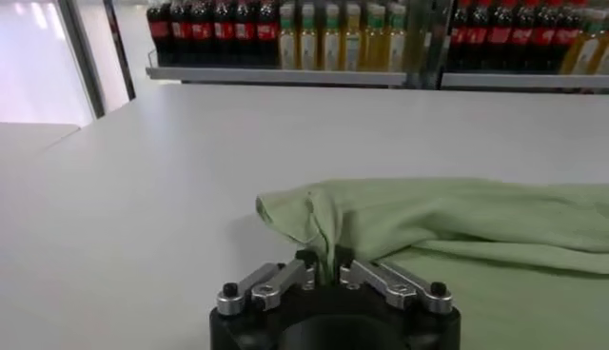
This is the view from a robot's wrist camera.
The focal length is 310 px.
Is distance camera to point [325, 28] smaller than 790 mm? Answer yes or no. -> no
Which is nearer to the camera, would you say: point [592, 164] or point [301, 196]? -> point [301, 196]
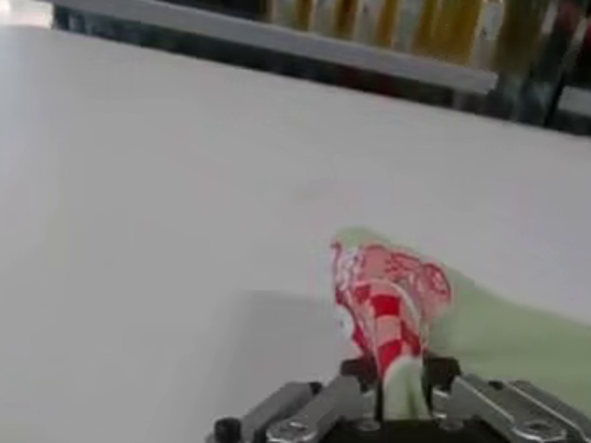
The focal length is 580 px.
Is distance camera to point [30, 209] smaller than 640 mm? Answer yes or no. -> yes
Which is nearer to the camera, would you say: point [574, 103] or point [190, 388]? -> point [190, 388]
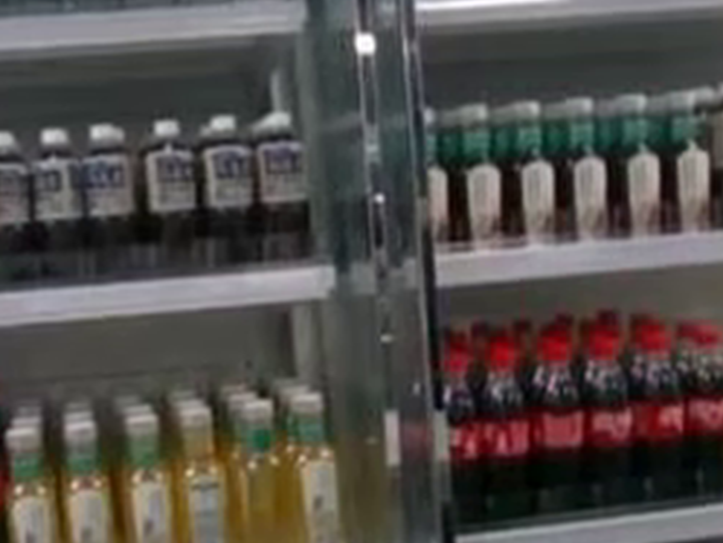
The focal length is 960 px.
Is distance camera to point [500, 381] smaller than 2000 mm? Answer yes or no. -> yes
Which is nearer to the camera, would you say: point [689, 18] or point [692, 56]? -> point [689, 18]
